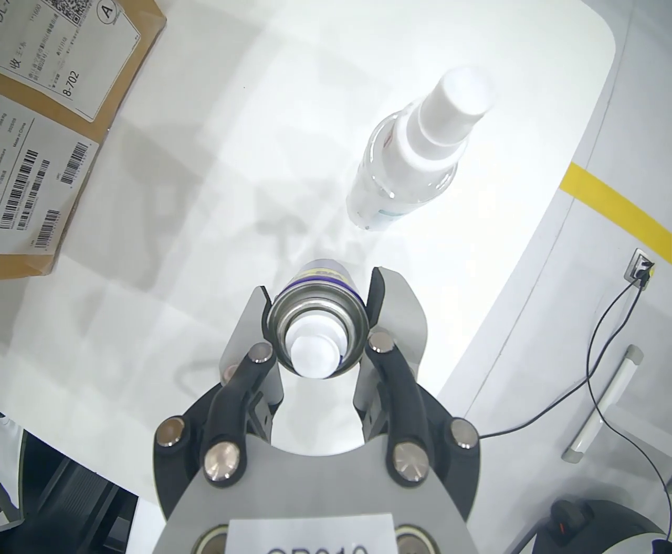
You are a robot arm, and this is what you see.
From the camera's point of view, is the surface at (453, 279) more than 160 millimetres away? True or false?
true
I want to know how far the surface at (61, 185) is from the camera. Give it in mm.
173 millimetres
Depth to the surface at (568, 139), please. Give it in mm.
198 millimetres
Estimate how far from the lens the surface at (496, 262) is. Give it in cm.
21.1 centimetres
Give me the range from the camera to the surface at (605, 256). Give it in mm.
820 millimetres
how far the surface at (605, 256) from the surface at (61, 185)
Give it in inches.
51.7 inches
